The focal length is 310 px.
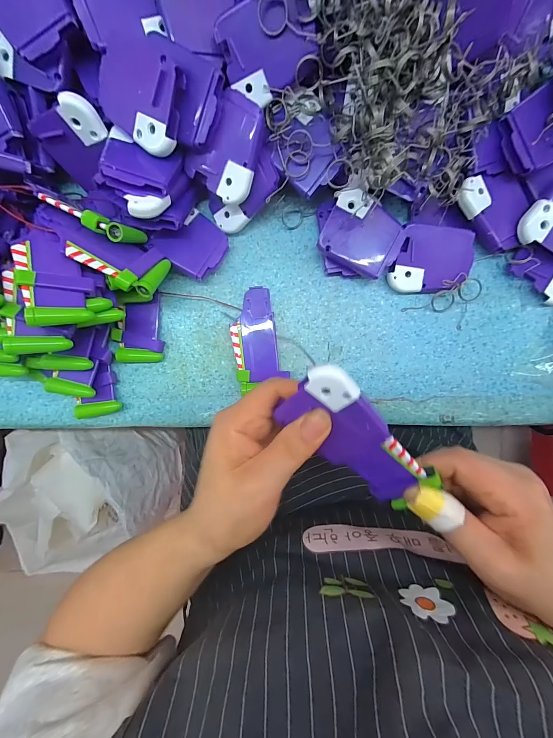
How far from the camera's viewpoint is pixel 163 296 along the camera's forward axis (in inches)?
10.50

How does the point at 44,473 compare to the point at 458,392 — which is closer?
the point at 458,392

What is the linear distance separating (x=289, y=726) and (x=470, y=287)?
31.1cm

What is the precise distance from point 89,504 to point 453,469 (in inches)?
27.99

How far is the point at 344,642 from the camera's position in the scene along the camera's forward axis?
0.580 feet

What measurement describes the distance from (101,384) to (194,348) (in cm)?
8.2

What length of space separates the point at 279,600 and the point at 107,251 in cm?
27.3

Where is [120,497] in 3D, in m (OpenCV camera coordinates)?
(-0.295, 0.243, 0.585)

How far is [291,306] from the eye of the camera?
26.7 centimetres

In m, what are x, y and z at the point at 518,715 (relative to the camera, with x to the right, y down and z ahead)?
(0.116, 0.165, 0.147)

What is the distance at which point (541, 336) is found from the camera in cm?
25.7

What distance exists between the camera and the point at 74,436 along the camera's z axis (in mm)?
586

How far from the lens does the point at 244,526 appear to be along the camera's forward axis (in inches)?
6.78

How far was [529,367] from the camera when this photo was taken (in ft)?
0.847

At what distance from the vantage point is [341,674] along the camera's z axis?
16.5 centimetres

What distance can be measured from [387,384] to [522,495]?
0.117 metres

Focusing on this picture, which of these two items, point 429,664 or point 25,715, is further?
point 25,715

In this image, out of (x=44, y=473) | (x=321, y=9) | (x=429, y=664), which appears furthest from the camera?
(x=44, y=473)

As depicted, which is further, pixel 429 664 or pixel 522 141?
pixel 522 141

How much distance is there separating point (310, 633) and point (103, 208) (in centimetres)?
33.4

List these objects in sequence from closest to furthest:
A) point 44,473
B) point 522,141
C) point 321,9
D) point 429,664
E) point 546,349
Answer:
point 429,664 < point 321,9 < point 522,141 < point 546,349 < point 44,473

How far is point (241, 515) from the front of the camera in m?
0.171

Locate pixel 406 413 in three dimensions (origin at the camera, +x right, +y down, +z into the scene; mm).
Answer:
(113, 38, 268)
